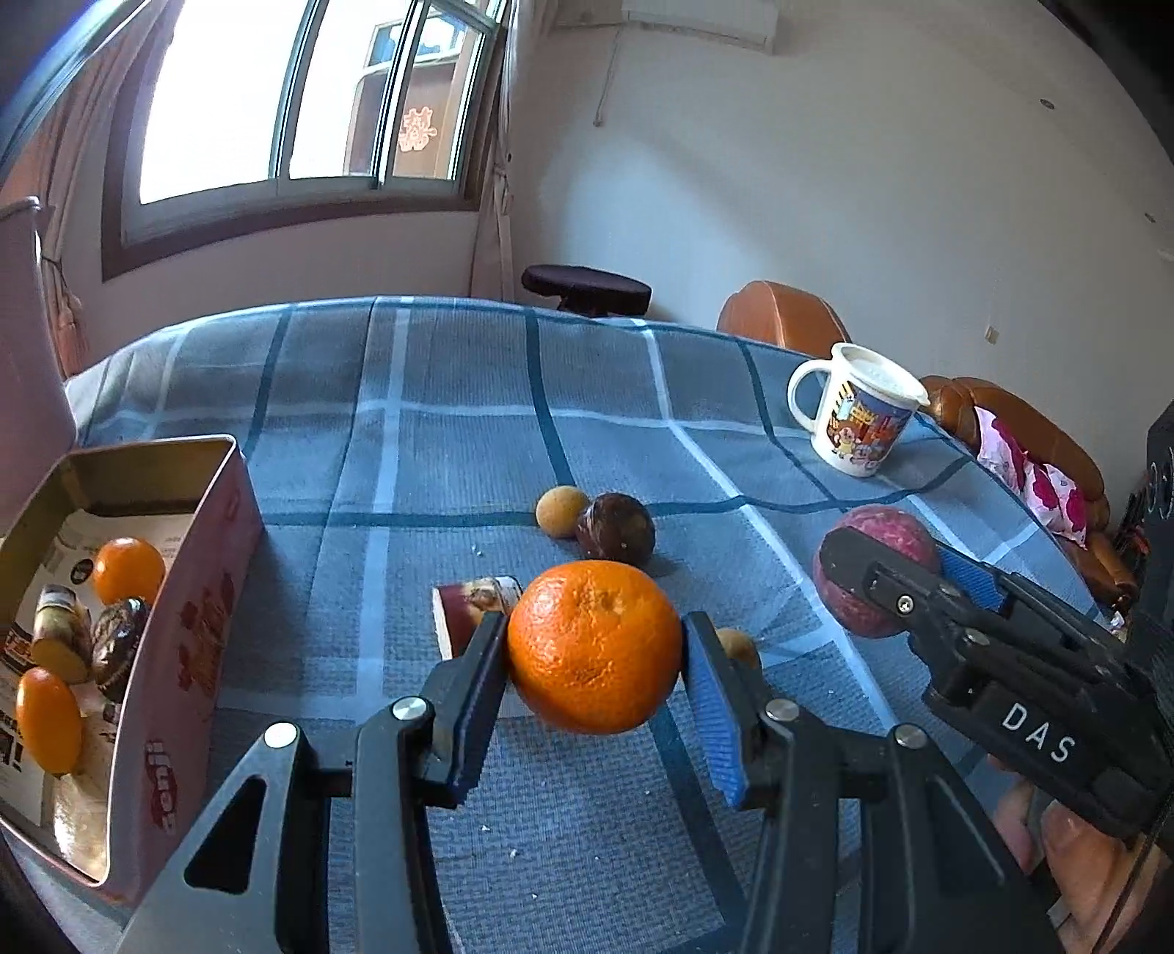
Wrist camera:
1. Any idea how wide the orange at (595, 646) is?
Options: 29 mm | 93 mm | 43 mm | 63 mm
43 mm
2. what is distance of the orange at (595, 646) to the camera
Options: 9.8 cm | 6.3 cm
9.8 cm
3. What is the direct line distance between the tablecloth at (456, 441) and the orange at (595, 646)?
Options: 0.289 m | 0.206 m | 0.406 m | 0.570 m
0.206 m
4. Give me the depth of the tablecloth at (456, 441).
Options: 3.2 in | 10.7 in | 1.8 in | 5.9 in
10.7 in
